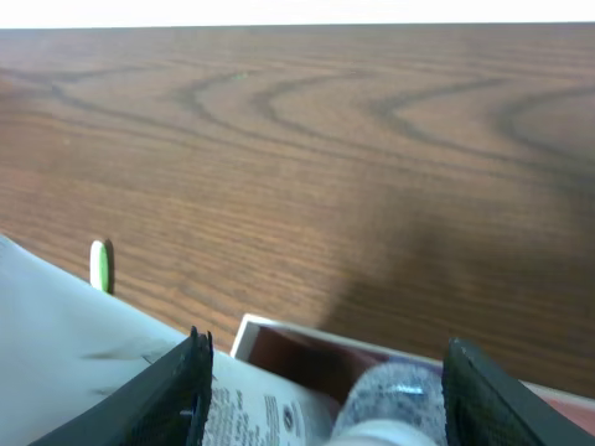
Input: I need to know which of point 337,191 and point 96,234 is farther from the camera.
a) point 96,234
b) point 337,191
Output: a) point 96,234
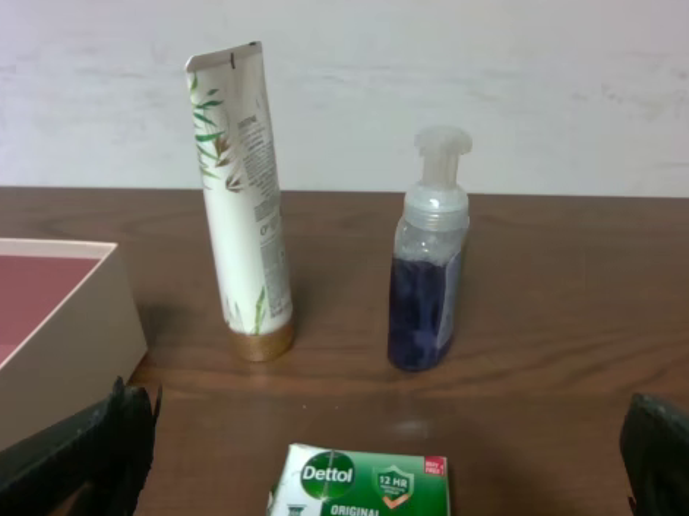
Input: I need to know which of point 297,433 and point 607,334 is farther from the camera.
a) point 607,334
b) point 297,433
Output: a) point 607,334
